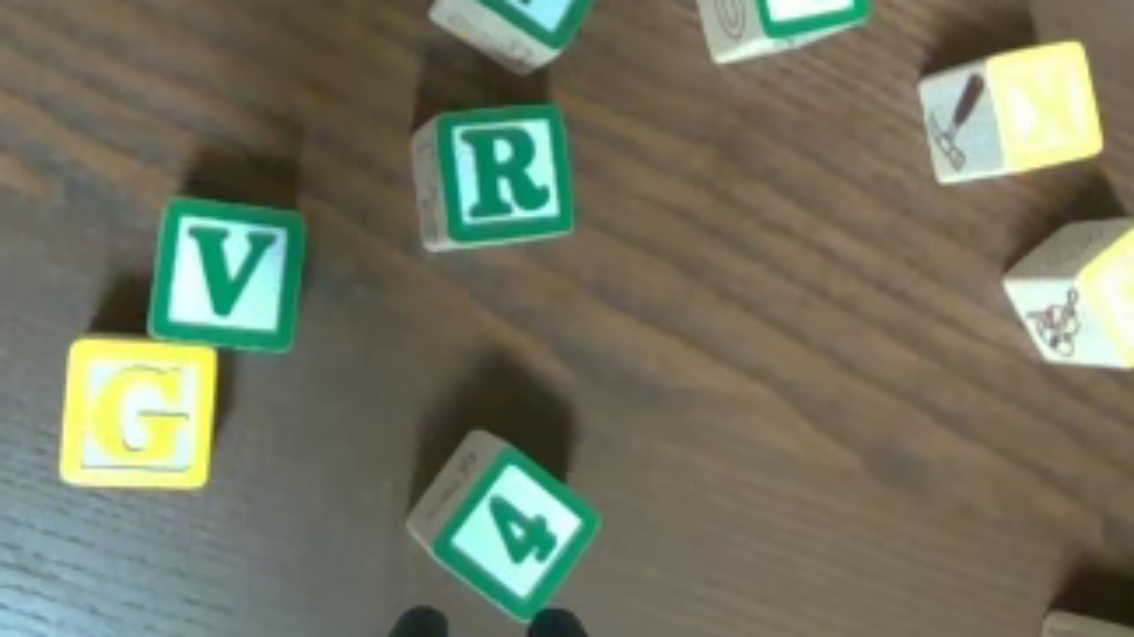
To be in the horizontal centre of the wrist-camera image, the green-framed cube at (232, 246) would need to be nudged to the right.
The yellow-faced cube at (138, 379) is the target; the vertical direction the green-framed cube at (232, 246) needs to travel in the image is down.
